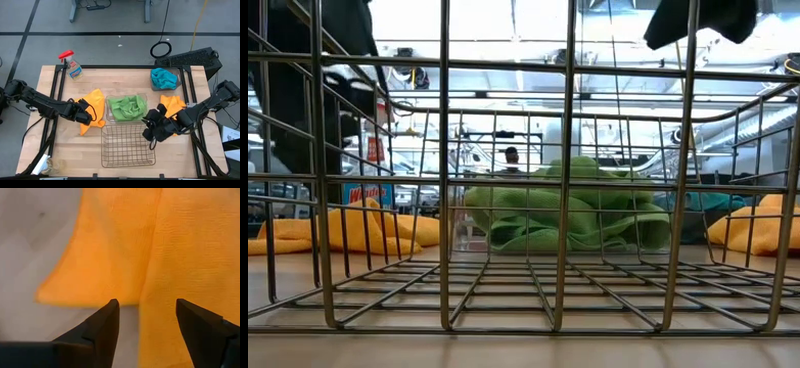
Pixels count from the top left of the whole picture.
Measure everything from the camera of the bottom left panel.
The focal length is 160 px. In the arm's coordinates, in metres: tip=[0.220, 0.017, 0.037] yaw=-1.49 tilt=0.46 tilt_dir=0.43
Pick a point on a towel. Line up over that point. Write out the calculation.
Towel: pixel (200, 253)
Where the gripper would land: (150, 304)
Offset right in the picture ≈ 0.042 m
Offset up in the picture ≈ 0.042 m
Picture right, in the arm's axes = (cos(yaw), sin(yaw)) = (cos(-1.49), sin(-1.49)) = (0.081, -0.997)
Picture up, in the arm's axes = (-sin(yaw), cos(yaw)) = (0.997, 0.081)
Move = offset right · picture right + offset up · picture up = 0.042 · (0.081, -0.997) + 0.042 · (0.997, 0.081) = (0.045, -0.038) m
New position = tip + move = (0.220, 0.017) + (0.045, -0.038) = (0.265, -0.021) m
Distance to move = √(0.045² + (-0.038)²) = 0.059 m
Lined up before moving (within 0.02 m)? 0.059 ≥ 0.02, so no
